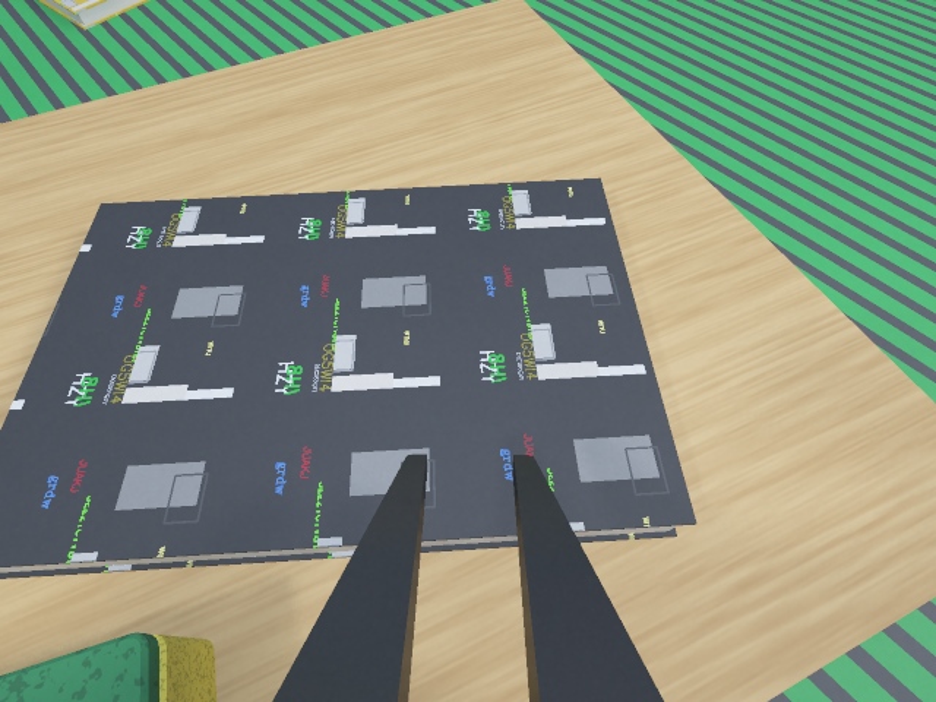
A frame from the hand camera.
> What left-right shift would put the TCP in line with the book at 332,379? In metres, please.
Left by 0.041 m.
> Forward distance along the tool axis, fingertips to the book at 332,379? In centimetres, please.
4.8 cm.
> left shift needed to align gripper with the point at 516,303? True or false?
False.
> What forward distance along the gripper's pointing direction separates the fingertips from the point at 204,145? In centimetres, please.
17.3 cm.
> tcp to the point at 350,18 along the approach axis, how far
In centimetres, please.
27.6 cm.
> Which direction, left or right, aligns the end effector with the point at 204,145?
Left.
